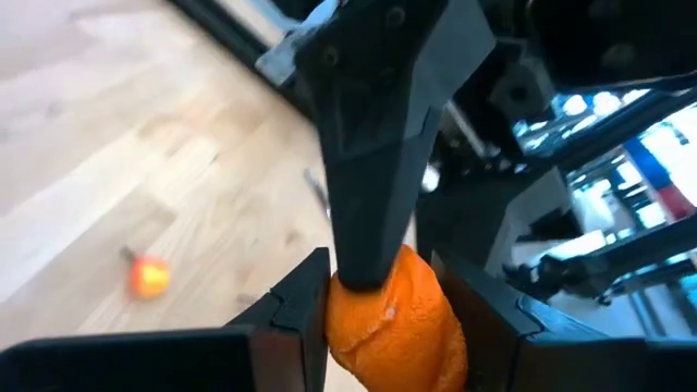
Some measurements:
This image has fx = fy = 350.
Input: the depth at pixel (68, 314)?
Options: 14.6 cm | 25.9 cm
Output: 25.9 cm
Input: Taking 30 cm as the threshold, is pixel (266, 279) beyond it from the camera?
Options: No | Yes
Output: Yes
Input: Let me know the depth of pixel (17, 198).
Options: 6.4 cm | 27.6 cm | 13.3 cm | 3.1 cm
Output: 27.6 cm
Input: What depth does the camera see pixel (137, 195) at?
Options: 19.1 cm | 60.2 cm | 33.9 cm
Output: 33.9 cm
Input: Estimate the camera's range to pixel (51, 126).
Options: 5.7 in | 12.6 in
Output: 12.6 in
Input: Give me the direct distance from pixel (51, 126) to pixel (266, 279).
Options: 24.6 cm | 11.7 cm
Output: 24.6 cm
